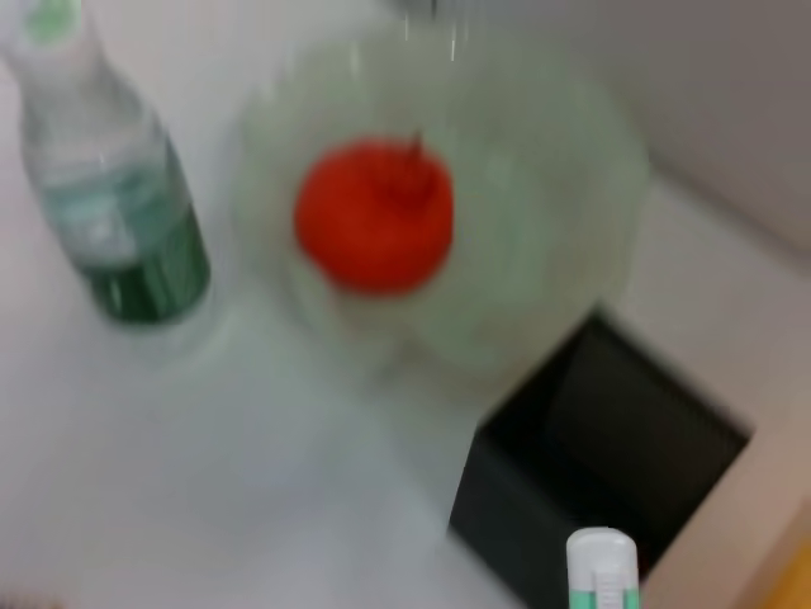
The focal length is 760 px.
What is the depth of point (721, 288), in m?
0.448
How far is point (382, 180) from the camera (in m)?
0.387
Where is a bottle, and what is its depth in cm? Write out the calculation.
Position in the image: (113, 216)
Opposite edges: (31, 182), (166, 131)
Size in pixels = √((166 - 31)² + (182 - 131)²) = 144 px
Physical size ≈ 5.6 cm
Distance = focal length × physical size / size in pixels = 760 × 5.6 / 144 = 29.6 cm
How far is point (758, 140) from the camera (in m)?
0.422
